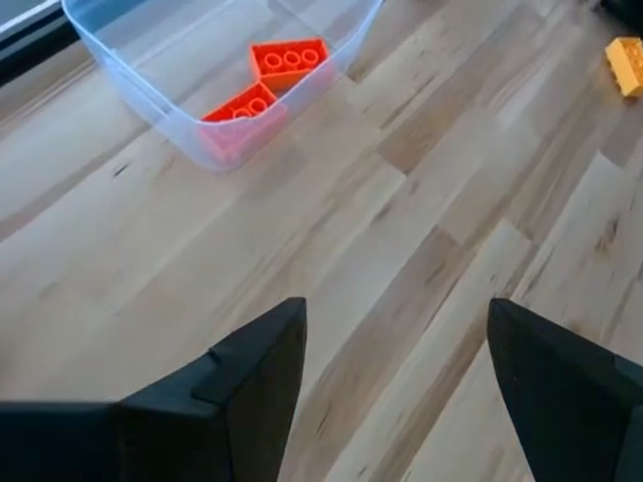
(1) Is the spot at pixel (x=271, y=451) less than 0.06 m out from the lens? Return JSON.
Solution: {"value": false}
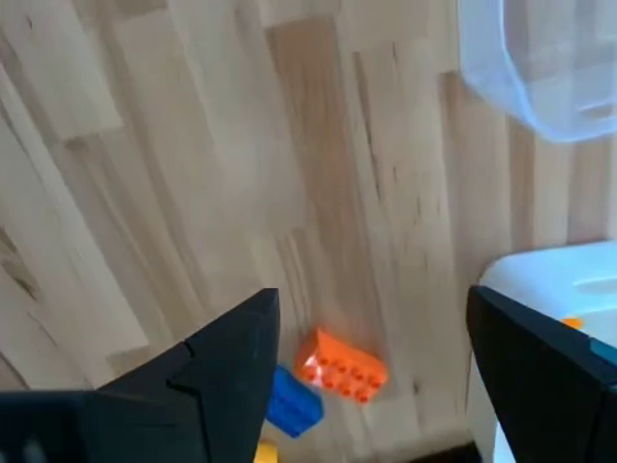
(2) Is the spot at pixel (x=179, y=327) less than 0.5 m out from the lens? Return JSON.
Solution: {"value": true}
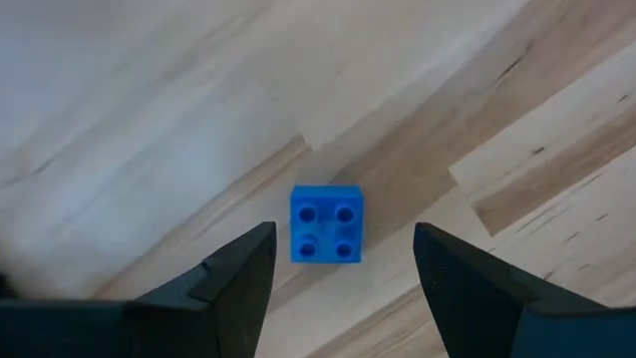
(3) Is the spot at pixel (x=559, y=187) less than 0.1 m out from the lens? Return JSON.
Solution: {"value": false}
